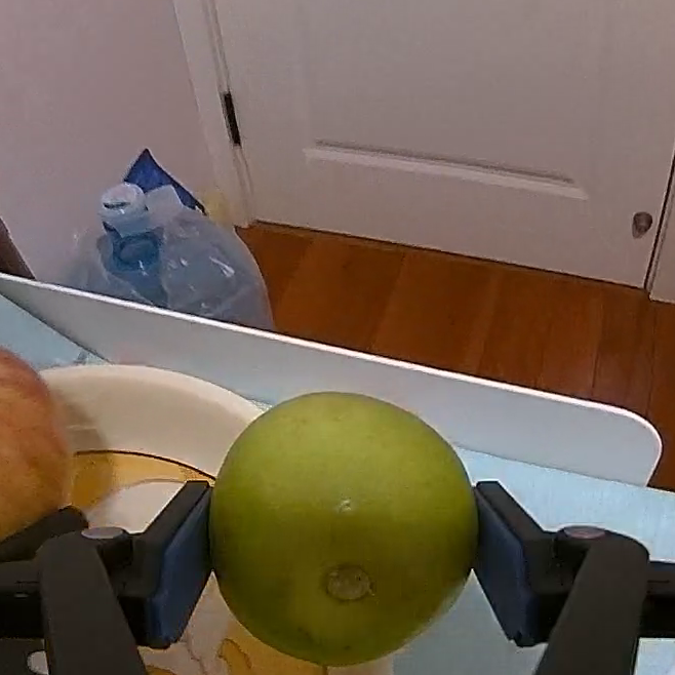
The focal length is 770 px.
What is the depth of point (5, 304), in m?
0.29
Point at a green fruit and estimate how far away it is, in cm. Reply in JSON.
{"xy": [343, 531], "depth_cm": 11.4}
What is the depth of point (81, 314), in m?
0.28
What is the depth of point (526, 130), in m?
1.16
